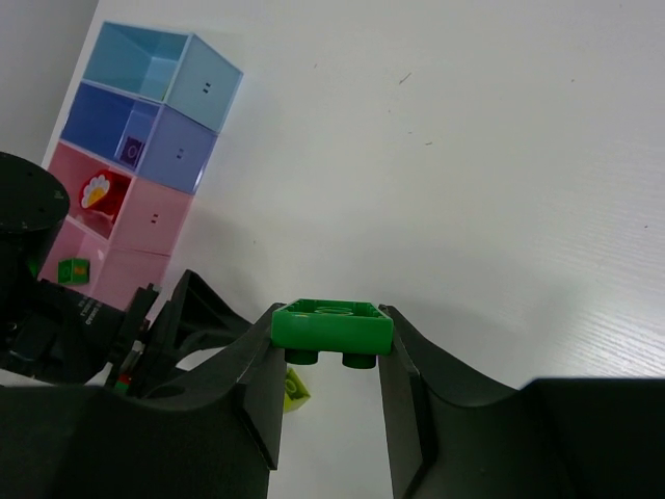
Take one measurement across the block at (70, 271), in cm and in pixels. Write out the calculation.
True size ≈ 3.6 cm
Edge pixels: (58, 271), (88, 271)
Size in the image = 88 - 58 = 30 px
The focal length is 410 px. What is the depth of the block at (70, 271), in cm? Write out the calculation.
Depth = focal length * true size / size in the image = 410 * 3.6 / 30 = 49.2 cm
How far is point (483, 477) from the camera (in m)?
0.052
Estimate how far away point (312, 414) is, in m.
0.355
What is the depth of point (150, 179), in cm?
41.0
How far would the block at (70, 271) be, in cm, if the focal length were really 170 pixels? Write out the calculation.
Depth = focal length * true size / size in the image = 170 * 3.6 / 30 = 20.4 cm
